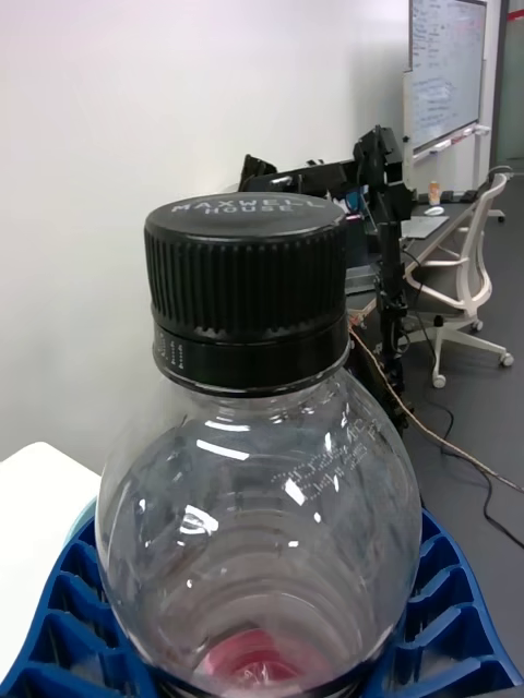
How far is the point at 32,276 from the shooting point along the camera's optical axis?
1.382 metres

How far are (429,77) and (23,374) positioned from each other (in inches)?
121.70

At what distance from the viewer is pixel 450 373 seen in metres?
2.257

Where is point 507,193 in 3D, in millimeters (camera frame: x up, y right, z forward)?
(1926, 3010, 5134)

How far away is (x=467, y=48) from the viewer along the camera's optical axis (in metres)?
3.369

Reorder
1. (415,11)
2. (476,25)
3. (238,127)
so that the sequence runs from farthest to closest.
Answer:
(476,25), (415,11), (238,127)

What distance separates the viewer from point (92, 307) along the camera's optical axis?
156.8 centimetres

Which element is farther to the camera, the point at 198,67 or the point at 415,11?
the point at 415,11

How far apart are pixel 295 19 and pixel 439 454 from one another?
7.321 feet

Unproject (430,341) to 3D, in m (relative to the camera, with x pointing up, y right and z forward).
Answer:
(0.057, 0.950, 2.363)

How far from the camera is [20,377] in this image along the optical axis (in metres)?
1.413

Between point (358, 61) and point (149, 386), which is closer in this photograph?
point (149, 386)

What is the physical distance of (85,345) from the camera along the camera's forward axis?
5.174 ft

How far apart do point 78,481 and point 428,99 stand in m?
3.261

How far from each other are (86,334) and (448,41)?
128.29 inches

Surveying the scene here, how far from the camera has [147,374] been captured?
183.1cm

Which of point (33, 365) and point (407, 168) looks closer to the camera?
point (33, 365)

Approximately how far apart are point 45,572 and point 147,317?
1.249 meters

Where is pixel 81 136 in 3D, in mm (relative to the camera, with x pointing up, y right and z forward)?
(724, -596, 1423)

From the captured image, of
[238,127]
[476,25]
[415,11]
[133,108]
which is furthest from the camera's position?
[476,25]

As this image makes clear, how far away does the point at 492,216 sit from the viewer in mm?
4381

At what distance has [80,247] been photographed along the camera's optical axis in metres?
1.492

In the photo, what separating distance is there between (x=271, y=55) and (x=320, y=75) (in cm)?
46.3
